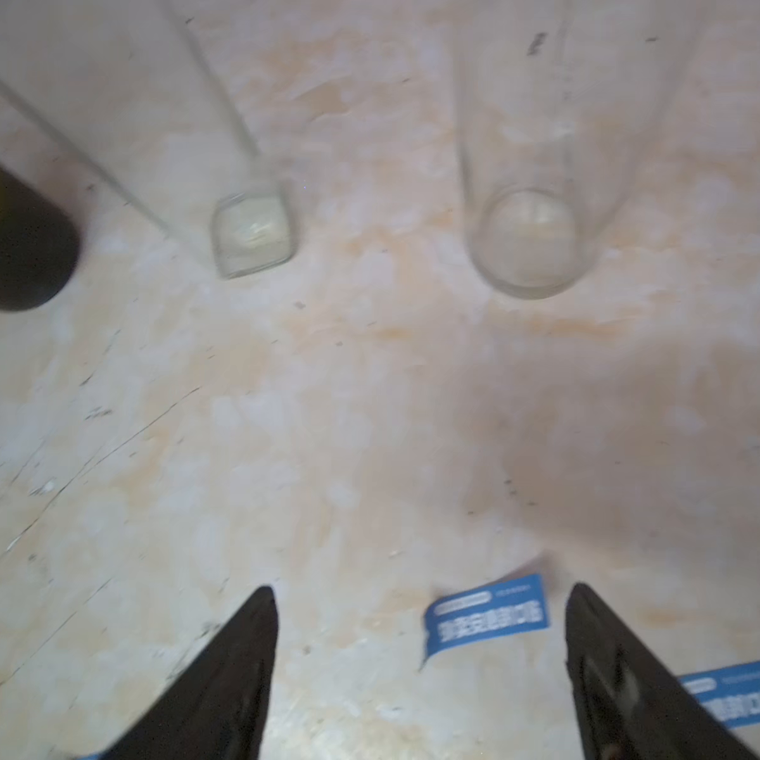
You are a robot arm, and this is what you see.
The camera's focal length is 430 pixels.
(1) How much does the wrist need to advance for the fingertips to be even with the blue label seen at [486, 615]?
Solution: About 6.9cm.
(2) Which side of the fingers is the blue label seen at [486, 615] on, and how far over?
Solution: Right: 3.2cm.
